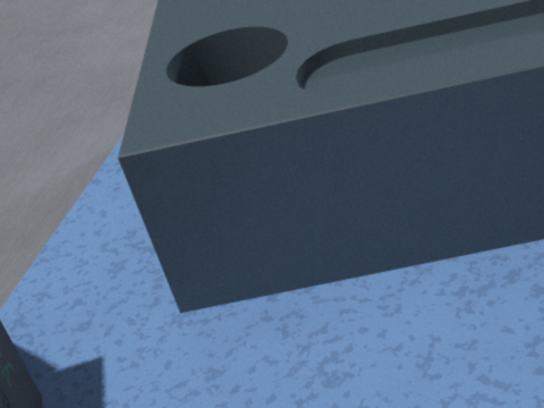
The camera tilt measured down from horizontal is 33 deg.
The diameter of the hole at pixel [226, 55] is 4.0 cm.
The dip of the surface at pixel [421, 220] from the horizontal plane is 90 deg.
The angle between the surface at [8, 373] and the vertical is 0 deg.
